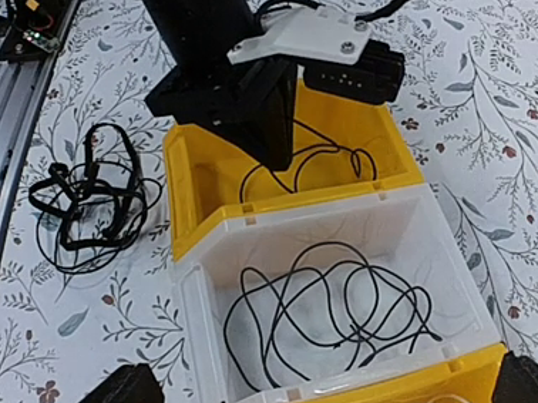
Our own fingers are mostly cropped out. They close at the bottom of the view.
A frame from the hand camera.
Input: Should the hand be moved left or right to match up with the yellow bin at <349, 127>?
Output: Confirmed: right.
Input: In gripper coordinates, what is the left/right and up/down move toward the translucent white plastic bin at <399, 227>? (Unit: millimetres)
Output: The gripper should go 57 millimetres to the right and 110 millimetres down.
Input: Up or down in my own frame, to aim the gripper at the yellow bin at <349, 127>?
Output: For pointing at the yellow bin at <349, 127>, the required vertical shift in the gripper frame is down.
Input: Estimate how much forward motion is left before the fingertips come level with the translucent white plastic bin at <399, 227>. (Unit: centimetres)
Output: It's 21.7 centimetres.
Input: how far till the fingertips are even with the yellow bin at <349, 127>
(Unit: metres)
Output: Something like 0.330 metres.
